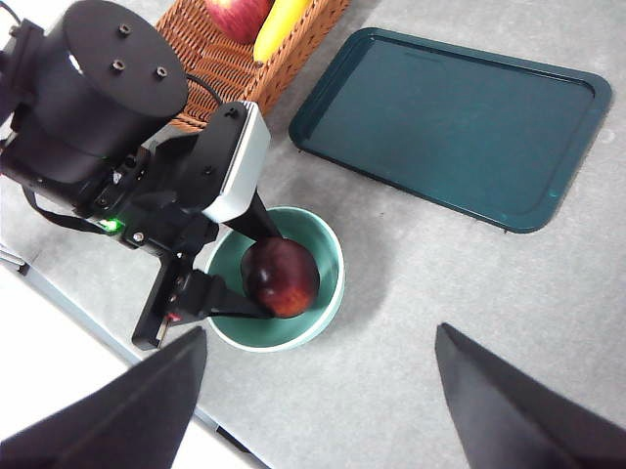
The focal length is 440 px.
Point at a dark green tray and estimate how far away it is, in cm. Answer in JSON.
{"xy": [485, 134], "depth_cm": 39.6}
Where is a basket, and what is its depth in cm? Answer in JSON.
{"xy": [209, 56], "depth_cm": 54.7}
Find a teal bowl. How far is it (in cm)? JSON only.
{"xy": [298, 225], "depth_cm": 36.1}
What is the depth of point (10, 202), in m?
0.564
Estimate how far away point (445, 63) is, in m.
0.442
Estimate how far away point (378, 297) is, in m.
0.369
